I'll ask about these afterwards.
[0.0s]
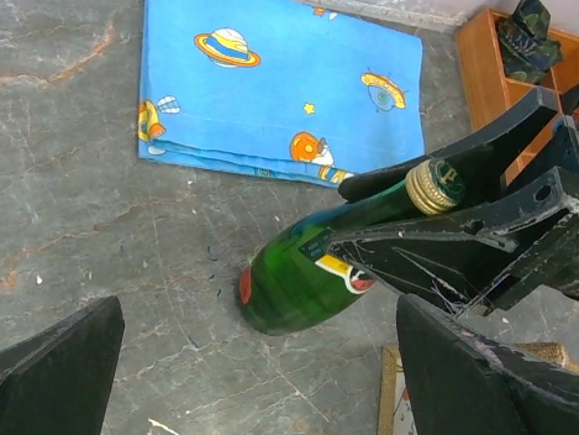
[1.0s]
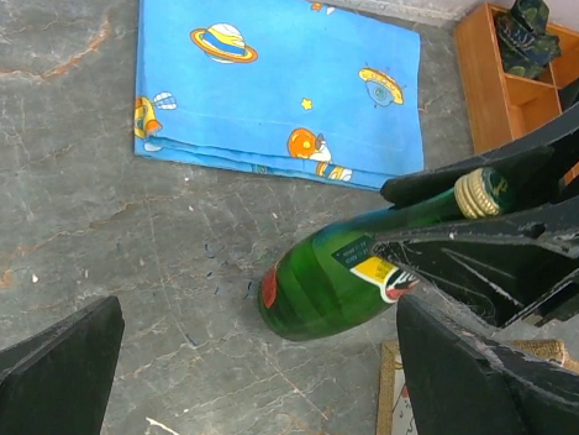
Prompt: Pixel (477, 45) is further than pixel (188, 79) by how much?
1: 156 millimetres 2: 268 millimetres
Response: 1

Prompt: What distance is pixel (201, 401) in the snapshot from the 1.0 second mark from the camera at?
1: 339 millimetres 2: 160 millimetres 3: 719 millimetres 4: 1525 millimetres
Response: 1

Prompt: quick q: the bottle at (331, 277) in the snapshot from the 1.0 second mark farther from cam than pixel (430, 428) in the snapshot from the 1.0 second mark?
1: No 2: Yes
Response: 2

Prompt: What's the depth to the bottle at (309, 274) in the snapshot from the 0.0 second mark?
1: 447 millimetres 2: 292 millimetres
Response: 2

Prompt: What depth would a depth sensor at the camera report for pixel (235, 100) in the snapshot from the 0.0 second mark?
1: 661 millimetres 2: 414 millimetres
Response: 2

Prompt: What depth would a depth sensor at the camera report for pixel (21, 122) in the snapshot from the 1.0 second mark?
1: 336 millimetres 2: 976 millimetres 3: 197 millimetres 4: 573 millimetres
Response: 1

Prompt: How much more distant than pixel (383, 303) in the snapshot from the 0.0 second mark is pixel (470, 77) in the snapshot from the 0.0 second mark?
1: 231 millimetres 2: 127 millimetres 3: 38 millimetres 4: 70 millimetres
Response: 2

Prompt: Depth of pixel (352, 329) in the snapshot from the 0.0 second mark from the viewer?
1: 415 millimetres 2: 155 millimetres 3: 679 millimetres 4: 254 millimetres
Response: 1

